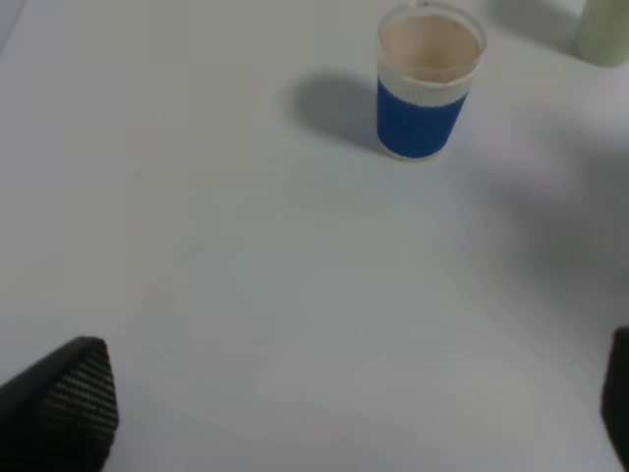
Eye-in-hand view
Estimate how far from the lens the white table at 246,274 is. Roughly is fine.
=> 37 centimetres.
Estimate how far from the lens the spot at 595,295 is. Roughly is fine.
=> 37 centimetres.
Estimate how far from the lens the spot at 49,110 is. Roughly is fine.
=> 44 centimetres.
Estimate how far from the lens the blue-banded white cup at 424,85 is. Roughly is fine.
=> 35 centimetres.
